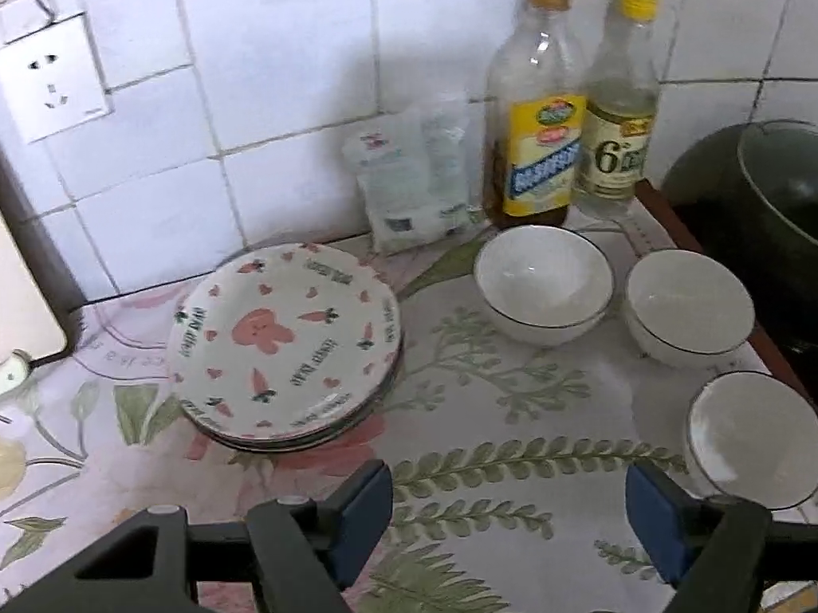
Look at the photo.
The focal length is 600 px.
<question>I'd like to know the distance between the white packet seen at (406, 159) and the yellow cap seen at (640, 4). I need it in centimetres.</question>
<answer>24.7 centimetres</answer>
<question>Which is nearer in depth, the yellow cap seen at (640, 4) or the yellow label seen at (543, 147)?</question>
<answer>the yellow cap</answer>
<question>Judging by the image, how wide do you think the white packet seen at (406, 159) is (centimetres)?</question>
<answer>9.7 centimetres</answer>
<question>How distant is the floral cloth seen at (507, 446) from the yellow label seen at (543, 147) (centimetres)?</question>
<answer>26.1 centimetres</answer>
<question>Range to the floral cloth seen at (507, 446) (centimetres)?</question>
<answer>45.7 centimetres</answer>
<question>What depth would a depth sensor at the camera report for the white packet seen at (406, 159) (centimetres)?</question>
<answer>50.6 centimetres</answer>
